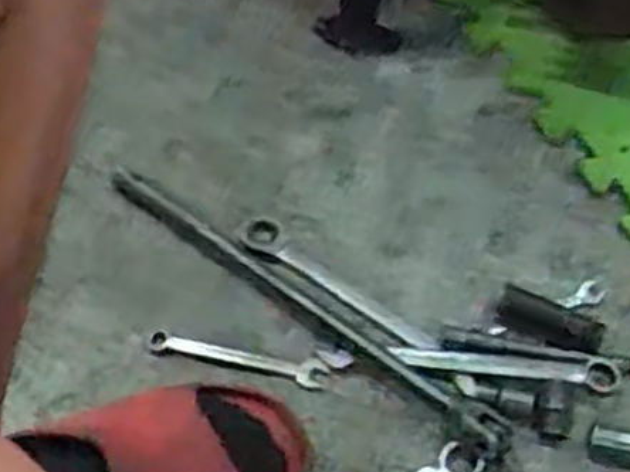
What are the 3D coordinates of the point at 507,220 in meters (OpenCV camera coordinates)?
(0.144, -0.011, 0.779)

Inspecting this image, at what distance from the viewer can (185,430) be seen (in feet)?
2.169

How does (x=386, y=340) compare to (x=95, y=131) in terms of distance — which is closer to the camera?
(x=386, y=340)

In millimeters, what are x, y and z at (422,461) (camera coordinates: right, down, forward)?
(71, 148, 672)

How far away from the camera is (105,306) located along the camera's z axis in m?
0.730

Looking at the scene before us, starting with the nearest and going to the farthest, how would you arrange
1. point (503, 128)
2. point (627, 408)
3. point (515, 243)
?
point (627, 408), point (515, 243), point (503, 128)

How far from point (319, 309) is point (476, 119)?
0.226 m

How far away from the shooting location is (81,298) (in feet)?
2.413

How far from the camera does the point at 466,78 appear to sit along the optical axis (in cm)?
87.8

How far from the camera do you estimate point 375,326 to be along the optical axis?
733mm

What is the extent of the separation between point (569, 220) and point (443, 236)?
94 mm

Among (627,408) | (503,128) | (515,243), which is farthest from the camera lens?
(503,128)

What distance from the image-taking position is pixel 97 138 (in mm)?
834

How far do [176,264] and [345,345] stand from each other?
0.138m

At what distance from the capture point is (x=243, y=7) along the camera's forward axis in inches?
35.15

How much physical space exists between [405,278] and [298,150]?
137 millimetres

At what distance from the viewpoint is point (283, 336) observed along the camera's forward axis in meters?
0.728

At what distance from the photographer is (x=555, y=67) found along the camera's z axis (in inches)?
34.56

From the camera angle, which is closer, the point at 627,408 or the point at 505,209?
the point at 627,408

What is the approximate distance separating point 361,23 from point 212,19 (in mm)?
126

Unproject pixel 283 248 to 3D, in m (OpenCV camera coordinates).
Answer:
(-0.023, 0.010, 0.761)

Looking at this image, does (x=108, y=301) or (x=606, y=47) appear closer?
(x=108, y=301)

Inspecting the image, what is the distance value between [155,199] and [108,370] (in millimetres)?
139
